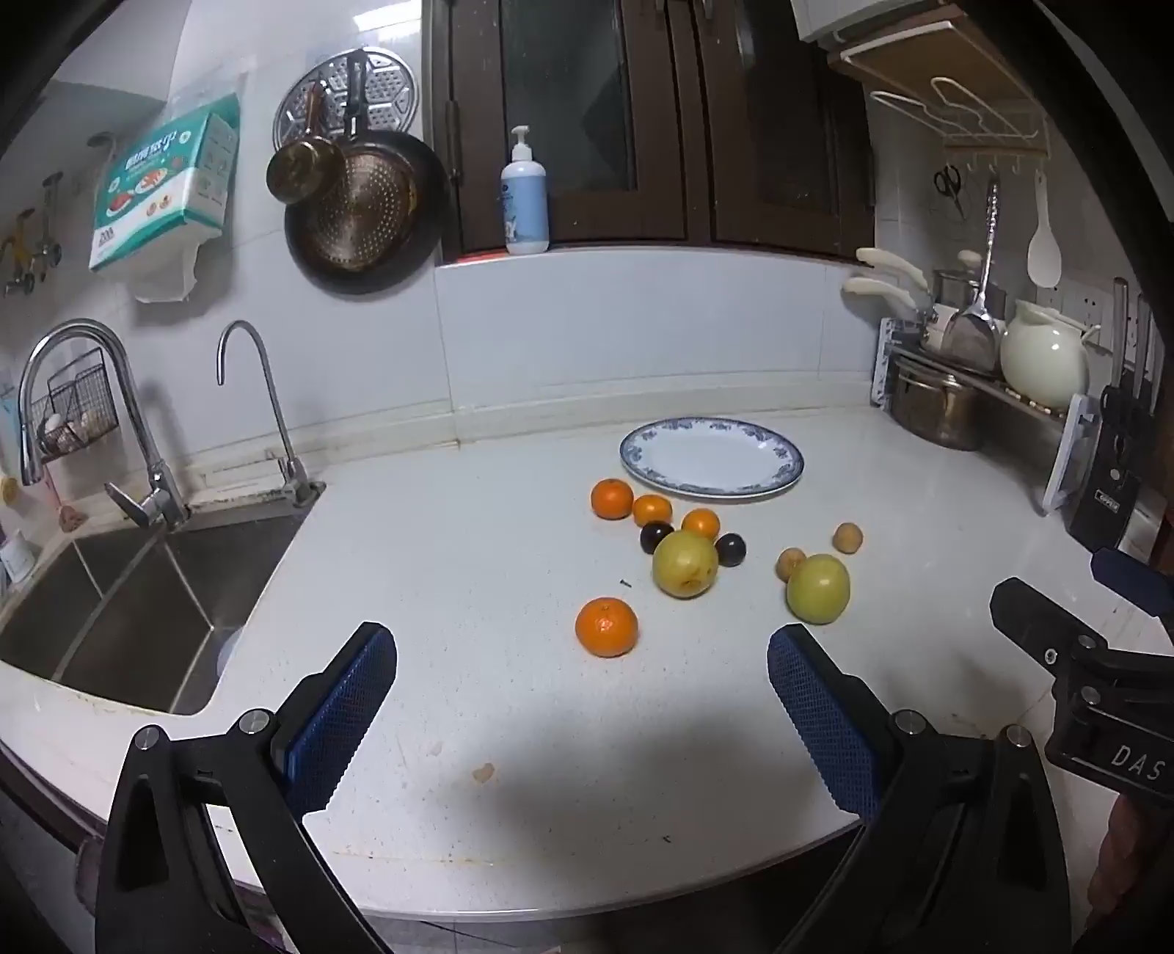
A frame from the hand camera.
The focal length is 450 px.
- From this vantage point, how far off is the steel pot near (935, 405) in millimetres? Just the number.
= 515
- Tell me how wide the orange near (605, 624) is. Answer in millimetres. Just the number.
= 39
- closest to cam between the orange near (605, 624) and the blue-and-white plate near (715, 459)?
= orange
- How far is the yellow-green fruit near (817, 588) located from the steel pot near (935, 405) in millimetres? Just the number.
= 494
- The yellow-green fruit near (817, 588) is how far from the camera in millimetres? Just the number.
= 271
